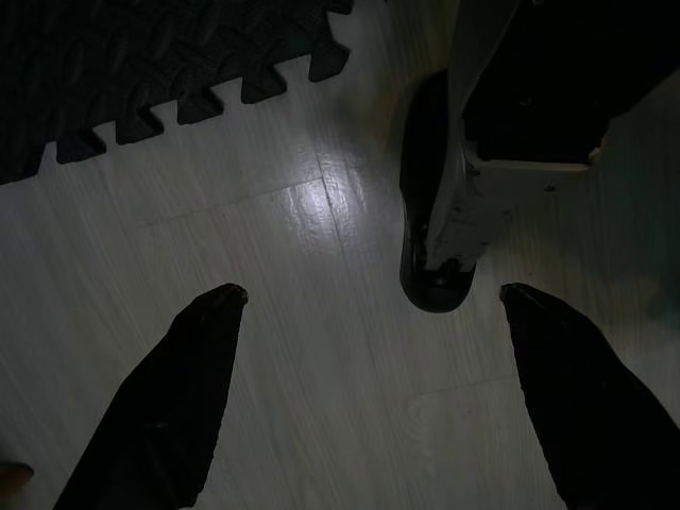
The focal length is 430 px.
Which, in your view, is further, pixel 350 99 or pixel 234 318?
pixel 350 99

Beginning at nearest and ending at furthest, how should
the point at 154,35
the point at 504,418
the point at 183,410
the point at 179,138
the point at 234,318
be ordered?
1. the point at 183,410
2. the point at 234,318
3. the point at 154,35
4. the point at 179,138
5. the point at 504,418

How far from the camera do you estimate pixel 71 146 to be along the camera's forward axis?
39.3 centimetres

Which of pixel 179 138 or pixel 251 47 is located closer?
pixel 251 47

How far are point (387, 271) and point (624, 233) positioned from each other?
0.235 metres

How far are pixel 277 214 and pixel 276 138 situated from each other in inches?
2.90

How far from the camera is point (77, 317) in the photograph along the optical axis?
0.486m

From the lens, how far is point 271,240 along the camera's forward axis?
0.443 meters

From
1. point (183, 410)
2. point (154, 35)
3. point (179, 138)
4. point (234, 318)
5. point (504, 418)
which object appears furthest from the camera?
point (504, 418)

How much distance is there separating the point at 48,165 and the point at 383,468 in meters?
0.501

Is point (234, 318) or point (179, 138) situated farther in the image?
point (179, 138)

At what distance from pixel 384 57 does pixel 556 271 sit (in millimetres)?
268

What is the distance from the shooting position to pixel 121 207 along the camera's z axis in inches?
17.17

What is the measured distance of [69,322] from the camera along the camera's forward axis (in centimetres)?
48.9

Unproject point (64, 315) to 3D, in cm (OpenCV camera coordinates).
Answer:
(-32.2, 6.6, 48.6)

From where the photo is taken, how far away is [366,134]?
0.401 meters

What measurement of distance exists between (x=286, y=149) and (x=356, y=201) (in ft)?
0.275

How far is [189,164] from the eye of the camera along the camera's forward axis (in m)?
0.415

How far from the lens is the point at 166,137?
1.324 feet

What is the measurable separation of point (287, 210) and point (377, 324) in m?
0.157

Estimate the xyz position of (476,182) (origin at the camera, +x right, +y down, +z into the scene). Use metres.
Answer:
(0.054, -0.031, 0.184)

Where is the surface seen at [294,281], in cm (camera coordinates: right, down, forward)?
(-5.7, 2.6, 46.0)

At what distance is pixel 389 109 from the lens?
388 millimetres
